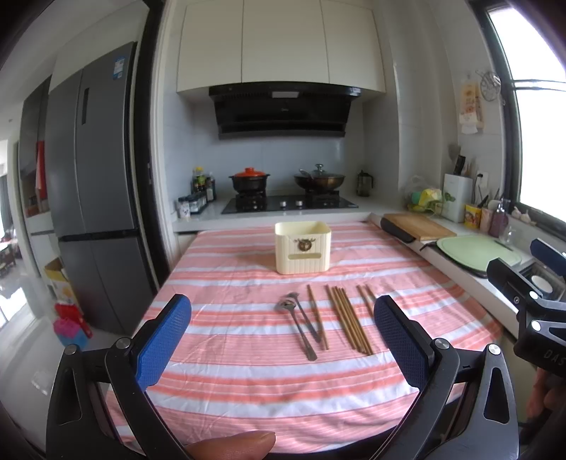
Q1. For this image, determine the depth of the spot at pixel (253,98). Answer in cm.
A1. 115.5 cm.

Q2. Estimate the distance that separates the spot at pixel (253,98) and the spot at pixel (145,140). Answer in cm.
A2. 70.4 cm.

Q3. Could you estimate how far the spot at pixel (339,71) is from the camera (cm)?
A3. 99.3 cm.

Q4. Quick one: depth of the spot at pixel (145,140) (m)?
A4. 0.793 m.

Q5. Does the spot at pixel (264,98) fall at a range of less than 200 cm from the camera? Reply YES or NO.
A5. YES.

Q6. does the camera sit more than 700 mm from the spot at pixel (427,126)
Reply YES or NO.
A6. YES.

